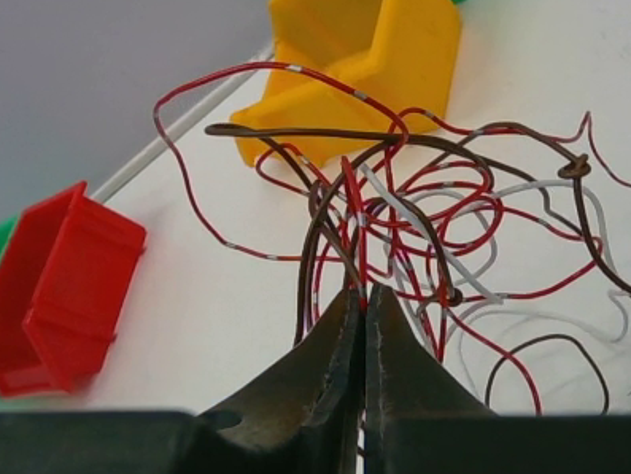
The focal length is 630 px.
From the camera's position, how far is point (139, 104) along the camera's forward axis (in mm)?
712

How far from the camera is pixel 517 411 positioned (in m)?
0.283

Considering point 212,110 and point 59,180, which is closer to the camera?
point 212,110

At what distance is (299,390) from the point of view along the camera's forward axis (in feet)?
0.290

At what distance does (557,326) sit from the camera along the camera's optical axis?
0.288 m

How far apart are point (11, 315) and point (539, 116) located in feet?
1.642

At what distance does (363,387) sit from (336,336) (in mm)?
13

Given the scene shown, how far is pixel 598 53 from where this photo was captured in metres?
0.345

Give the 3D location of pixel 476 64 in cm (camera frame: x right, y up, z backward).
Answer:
(10.9, 11.8, -41.6)

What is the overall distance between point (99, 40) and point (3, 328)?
291 millimetres

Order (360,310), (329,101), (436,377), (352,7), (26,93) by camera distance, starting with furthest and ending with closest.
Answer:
(26,93)
(352,7)
(329,101)
(360,310)
(436,377)

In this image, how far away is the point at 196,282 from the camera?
1.744ft

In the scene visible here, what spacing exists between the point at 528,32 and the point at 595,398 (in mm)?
244

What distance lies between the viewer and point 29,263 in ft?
2.109

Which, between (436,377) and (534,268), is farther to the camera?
(534,268)

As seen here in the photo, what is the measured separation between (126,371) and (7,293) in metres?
0.159

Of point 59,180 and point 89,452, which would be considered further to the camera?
point 59,180

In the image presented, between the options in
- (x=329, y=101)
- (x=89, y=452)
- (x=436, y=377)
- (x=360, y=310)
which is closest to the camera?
(x=89, y=452)

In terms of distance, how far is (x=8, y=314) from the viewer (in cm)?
60.7

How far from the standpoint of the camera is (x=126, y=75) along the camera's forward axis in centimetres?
68.5

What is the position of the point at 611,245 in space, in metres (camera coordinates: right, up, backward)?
(0.141, -0.004, -0.286)

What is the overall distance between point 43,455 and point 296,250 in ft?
1.388

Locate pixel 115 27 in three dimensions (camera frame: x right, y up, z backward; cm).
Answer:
(-19.7, 20.8, -64.3)
